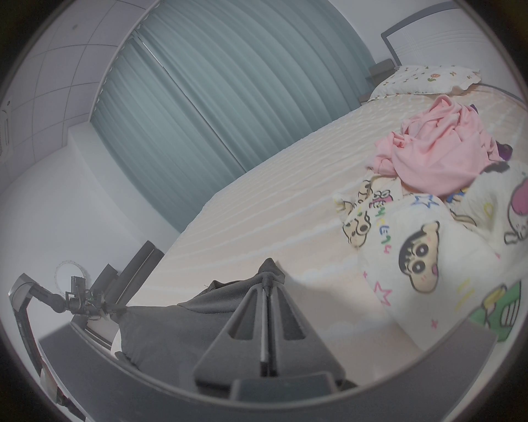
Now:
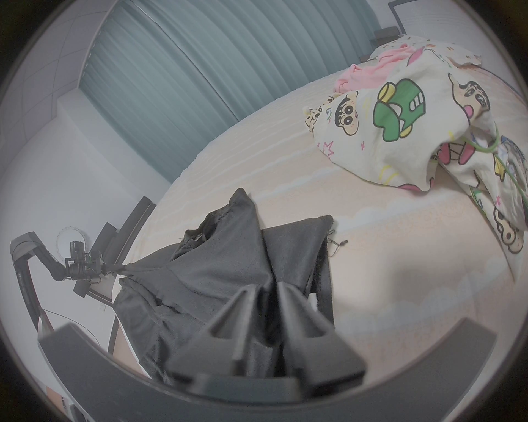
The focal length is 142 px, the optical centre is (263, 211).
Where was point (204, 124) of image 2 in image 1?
[210, 173]
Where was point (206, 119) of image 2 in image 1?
[212, 169]
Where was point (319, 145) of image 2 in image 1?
[367, 277]
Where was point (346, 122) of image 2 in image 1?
[415, 269]
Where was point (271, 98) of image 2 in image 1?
[275, 147]
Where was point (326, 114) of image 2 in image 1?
[380, 234]
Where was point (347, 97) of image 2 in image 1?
[423, 230]
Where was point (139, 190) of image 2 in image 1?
[143, 234]
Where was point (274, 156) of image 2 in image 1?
[298, 262]
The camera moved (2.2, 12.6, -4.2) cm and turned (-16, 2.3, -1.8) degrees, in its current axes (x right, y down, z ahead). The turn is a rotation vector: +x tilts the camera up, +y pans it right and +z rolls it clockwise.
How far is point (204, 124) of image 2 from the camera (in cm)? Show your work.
In image 1: (210, 173)
Lens distortion: too large to triangulate
Depth ~ 142.8 cm
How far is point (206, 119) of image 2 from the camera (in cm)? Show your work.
In image 1: (212, 169)
Lens distortion: too large to triangulate
Depth ~ 138.5 cm
